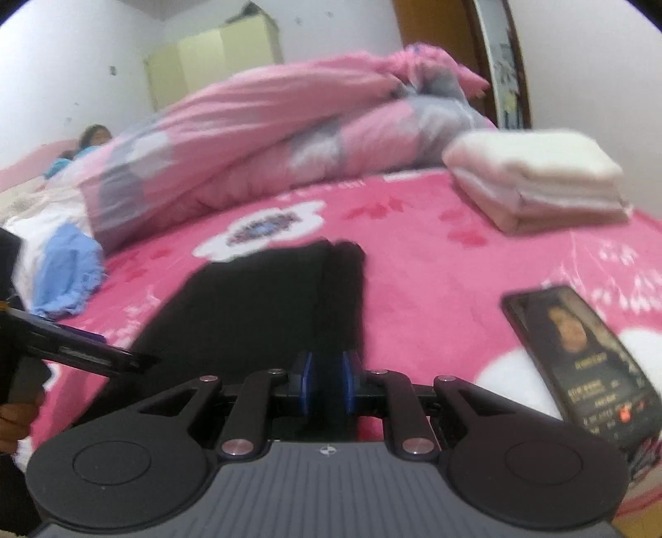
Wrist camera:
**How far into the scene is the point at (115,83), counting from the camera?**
Looks like 143.6 cm.

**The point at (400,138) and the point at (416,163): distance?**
It comes to 8.5 cm.

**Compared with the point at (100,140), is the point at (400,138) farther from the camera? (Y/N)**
N

